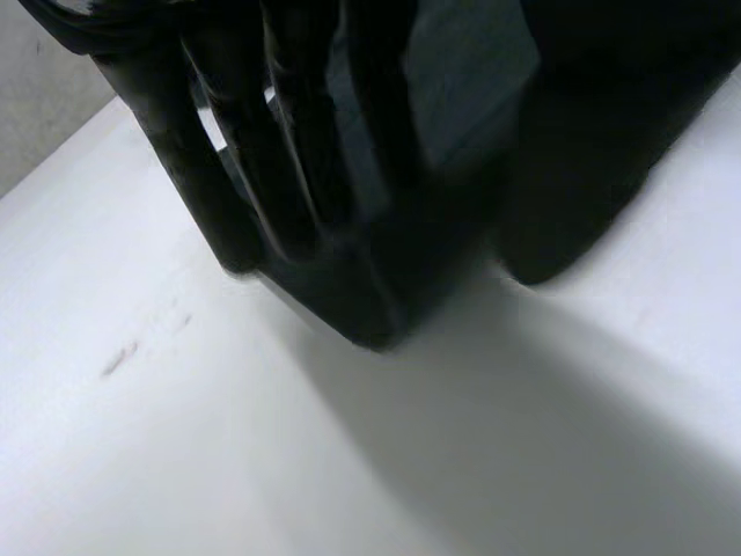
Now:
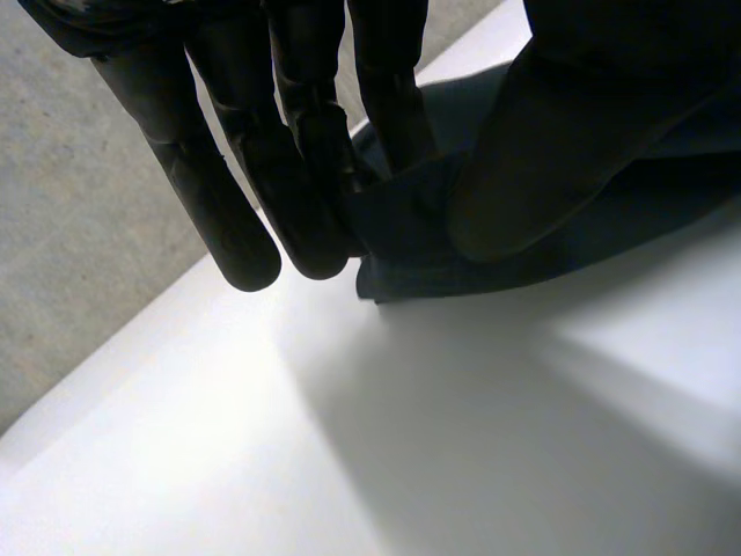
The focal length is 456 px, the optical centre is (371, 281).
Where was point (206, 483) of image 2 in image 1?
[81, 234]
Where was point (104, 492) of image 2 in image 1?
[23, 258]
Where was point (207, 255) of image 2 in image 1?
[80, 129]
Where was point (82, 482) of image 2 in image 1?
[6, 261]
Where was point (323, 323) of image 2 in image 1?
[145, 157]
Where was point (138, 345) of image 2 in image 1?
[30, 193]
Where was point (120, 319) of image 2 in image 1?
[11, 180]
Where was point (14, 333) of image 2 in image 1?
out of view
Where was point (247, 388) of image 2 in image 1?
[103, 195]
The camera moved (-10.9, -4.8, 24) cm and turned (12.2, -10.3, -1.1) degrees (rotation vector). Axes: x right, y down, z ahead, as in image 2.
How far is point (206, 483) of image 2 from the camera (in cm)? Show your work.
In image 1: (81, 234)
Lens distortion: small
Corrected for the turn = (81, 234) rotated by (-12.2, 10.3, 1.1) degrees = (185, 327)
Parallax in y = 327 − 483 = -156 px
Pixels from centre = 327 − 281 = 46 px
Depth = (focal length × move down − pixels from centre × move ahead) / parallax = (456 × (-4.8) − 46 × 24) / (-156) = (-2188.8 − 1104) / (-156) = -3292.8 / (-156) = 21.1 cm
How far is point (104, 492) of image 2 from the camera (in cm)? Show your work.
In image 1: (23, 258)
Lens distortion: small
Corrected for the turn = (23, 258) rotated by (-12.2, 10.3, 1.1) degrees = (135, 348)
Parallax in y = 348 − 492 = -144 px
Pixels from centre = 348 − 281 = 67 px
Depth = (focal length × move down − pixels from centre × move ahead) / parallax = (456 × (-4.8) − 67 × 24) / (-144) = (-2188.8 − 1608) / (-144) = -3796.8 / (-144) = 26.4 cm
